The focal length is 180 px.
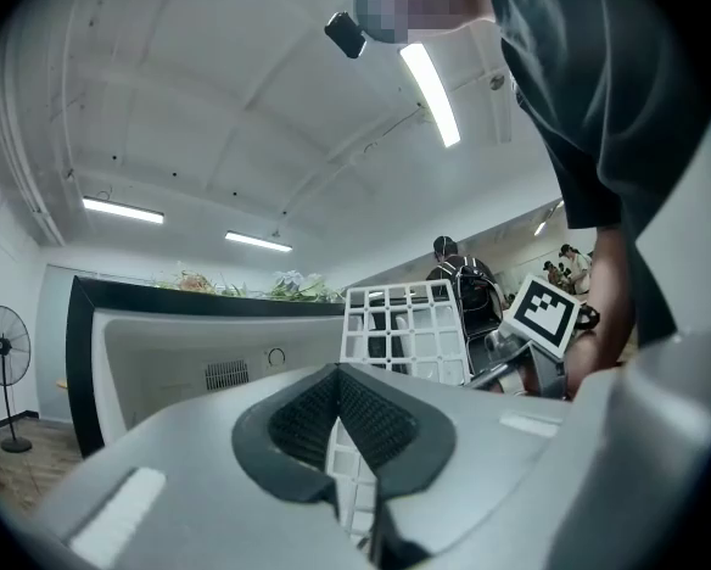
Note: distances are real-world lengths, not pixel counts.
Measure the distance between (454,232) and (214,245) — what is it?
212.74 inches

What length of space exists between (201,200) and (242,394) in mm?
4212

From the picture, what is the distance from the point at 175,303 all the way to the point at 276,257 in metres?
5.336

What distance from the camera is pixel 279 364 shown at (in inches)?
16.00

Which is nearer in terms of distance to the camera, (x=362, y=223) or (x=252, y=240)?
(x=252, y=240)

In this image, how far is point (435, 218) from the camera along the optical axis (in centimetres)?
338.0

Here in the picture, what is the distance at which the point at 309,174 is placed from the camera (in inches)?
120.09

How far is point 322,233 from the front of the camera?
473.2 cm

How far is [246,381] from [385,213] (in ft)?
13.539

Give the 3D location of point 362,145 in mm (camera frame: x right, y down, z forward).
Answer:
(142, -2368, 2663)

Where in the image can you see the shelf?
(398, 322)

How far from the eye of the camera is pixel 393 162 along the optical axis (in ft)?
9.801

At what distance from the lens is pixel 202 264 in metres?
3.461

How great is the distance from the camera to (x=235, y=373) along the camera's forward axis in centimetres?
31.2

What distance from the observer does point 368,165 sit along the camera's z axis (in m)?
2.990

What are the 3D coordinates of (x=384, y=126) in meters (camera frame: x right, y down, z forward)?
(0.483, -2.474, 2.310)

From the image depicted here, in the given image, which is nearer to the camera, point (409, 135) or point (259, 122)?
point (259, 122)

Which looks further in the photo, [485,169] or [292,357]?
[485,169]
